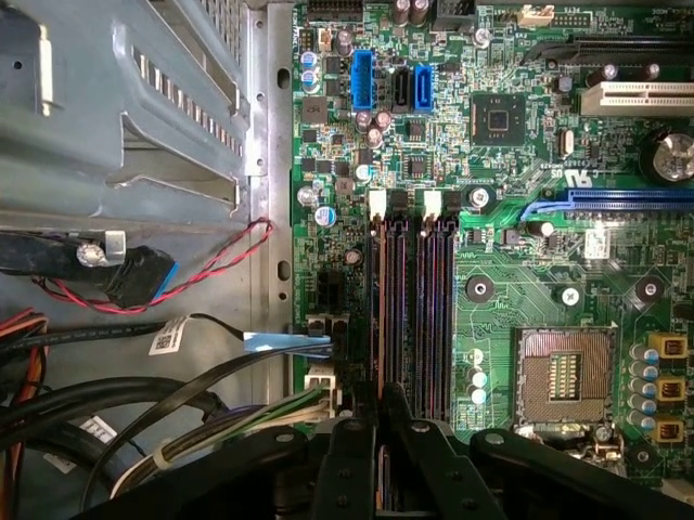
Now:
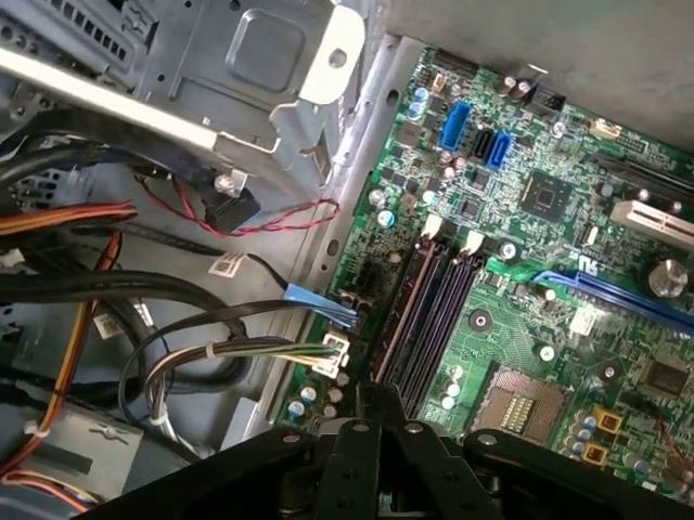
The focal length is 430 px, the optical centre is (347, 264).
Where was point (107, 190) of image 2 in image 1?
[16, 303]
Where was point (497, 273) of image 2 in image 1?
[477, 228]
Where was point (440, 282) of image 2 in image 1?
[416, 263]
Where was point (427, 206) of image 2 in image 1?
[368, 183]
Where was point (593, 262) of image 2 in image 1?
[583, 172]
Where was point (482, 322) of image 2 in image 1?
[482, 289]
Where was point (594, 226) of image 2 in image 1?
[568, 131]
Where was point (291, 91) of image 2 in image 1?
hidden
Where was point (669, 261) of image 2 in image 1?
[669, 137]
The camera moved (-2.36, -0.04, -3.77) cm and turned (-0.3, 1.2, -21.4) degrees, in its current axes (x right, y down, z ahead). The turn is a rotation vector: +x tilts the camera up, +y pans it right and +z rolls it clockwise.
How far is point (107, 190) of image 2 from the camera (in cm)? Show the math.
Same point in image 1: (16, 303)
Lens distortion: small
Without the rotation = (16, 303) rotated by (0.3, -1.2, 21.4) degrees = (11, 174)
Shift in x = 11 − 107 = -96 px
Pixels from centre = 11 − 347 = -336 px
Depth = (focal length × move right − pixels from centre × move ahead) / shift = (430 × (-2.36) − (-336) × (-3.77)) / (-96) = (-1014.8 − 1266.72) / (-96) = -2281.52 / (-96) = 23.8 cm
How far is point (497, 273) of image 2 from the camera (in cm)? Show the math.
Same point in image 1: (477, 228)
Lens distortion: small
Without the rotation = (477, 228) rotated by (0.3, -1.2, 21.4) degrees = (472, 274)
Shift in x = 472 − 497 = -25 px
Pixels from centre = 472 − 347 = 125 px
Depth = (focal length × move right − pixels from centre × move ahead) / shift = (430 × (-2.36) − 125 × (-3.77)) / (-25) = (-1014.8 − (-471.25)) / (-25) = -543.55 / (-25) = 21.7 cm
